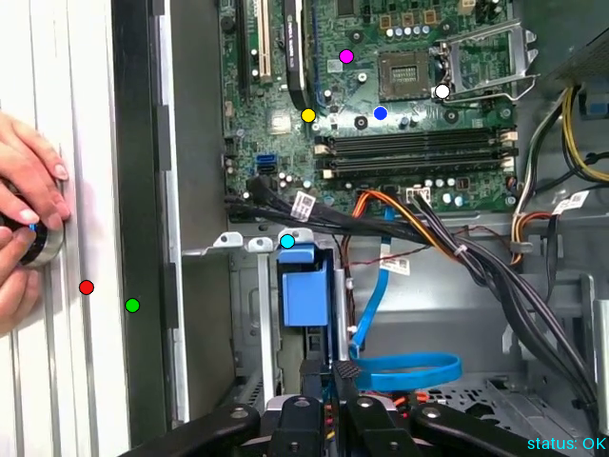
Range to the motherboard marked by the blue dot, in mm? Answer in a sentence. The picture puts the motherboard marked by the blue dot at a depth of 322 millimeters.
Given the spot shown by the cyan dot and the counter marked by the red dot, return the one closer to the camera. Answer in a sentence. Of the counter marked by the red dot and the spot shown by the cyan dot, the one nearer the lens is the spot shown by the cyan dot.
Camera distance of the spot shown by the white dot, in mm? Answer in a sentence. Judging by eye, the spot shown by the white dot is 314 millimeters from the camera.
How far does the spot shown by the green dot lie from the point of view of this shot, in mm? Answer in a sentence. The estimated depth of the spot shown by the green dot from the camera is 177 millimeters.
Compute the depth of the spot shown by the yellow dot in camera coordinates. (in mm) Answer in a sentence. The picture puts the spot shown by the yellow dot at a depth of 328 millimeters.
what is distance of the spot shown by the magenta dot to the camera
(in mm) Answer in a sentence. The camera is separated from the spot shown by the magenta dot by 326 millimeters.
